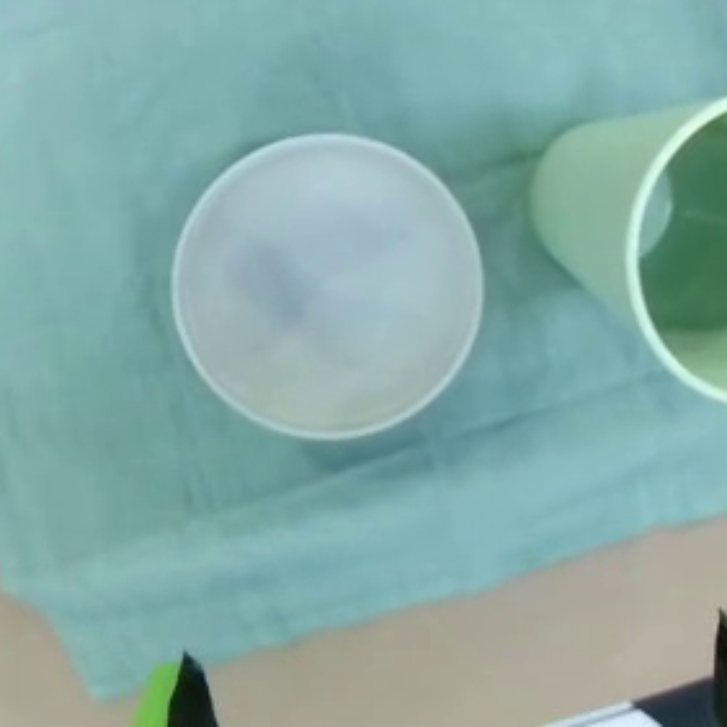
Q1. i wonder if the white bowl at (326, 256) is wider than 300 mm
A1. no

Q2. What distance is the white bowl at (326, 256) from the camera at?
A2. ~377 mm

